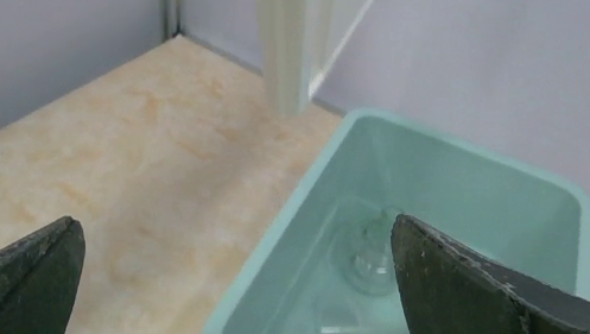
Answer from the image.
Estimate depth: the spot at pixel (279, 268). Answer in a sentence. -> The spot at pixel (279, 268) is at a depth of 15.5 in.
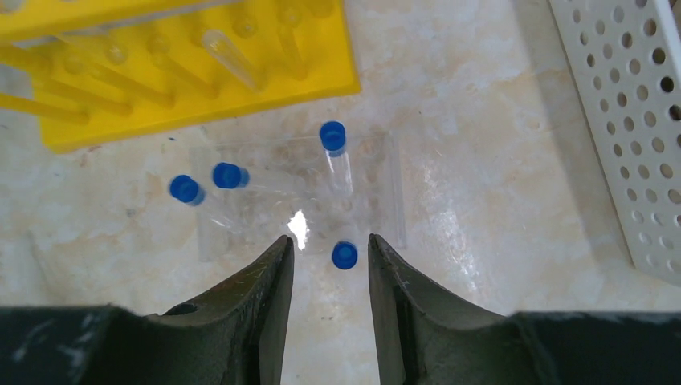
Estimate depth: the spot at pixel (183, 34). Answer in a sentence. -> The spot at pixel (183, 34) is at a depth of 9.5 in.
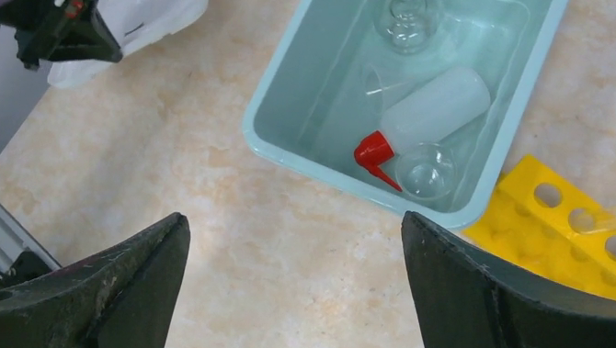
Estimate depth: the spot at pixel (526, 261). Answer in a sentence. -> The spot at pixel (526, 261) is at a depth of 15.4 in.
